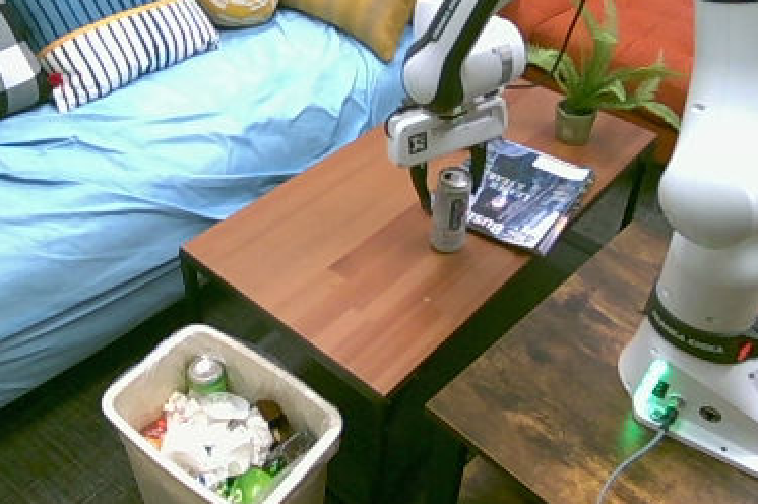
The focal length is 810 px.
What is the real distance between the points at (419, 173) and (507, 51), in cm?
25.7
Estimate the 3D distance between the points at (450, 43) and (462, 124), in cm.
26.2
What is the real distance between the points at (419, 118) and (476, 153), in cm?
13.6
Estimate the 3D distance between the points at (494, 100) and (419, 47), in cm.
23.9
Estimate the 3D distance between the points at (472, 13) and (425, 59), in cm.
10.0
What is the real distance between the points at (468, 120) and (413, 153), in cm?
10.2
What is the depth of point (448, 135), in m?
1.218
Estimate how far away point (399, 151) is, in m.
1.191
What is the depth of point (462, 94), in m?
1.033
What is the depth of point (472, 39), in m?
0.967
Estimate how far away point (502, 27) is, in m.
1.074
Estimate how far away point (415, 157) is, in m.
1.208
